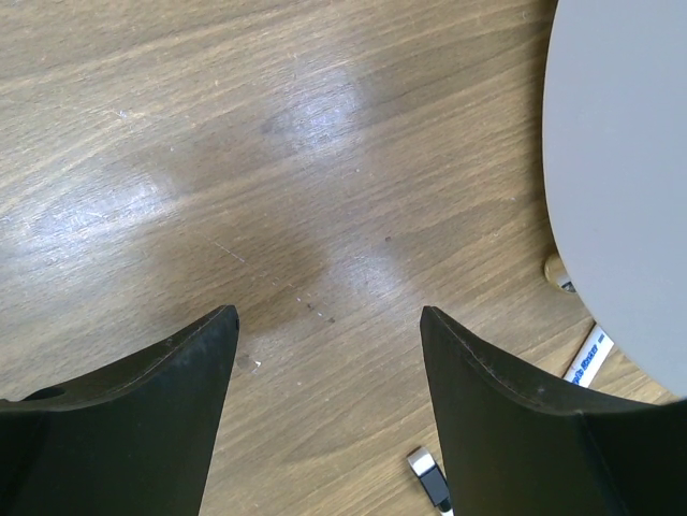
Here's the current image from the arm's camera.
Prompt: the camera and point (291, 474) more than 40 centimetres apart? (Y/N)
Response: N

Prompt: Distance, point (127, 372) to point (381, 400) (cm)?
Response: It's about 15.5 centimetres.

Prompt: Compute the depth of point (381, 400) in camera coordinates. In cm, please.
Response: It's about 21.9 centimetres away.

Prompt: how far point (499, 350) from point (291, 474)
In cm, please.
Response: I get 15.3 centimetres.

Prompt: What's the z-distance of point (419, 25) from the camera (cm)?
Response: Approximately 19.1 centimetres.

Prompt: How far into the scene is point (257, 72), counting from the camera (cm)?
Response: That's 17.4 centimetres.

Prompt: Which of these is closer to the viewer: point (127, 372) or point (81, 483)?
Response: That's point (81, 483).

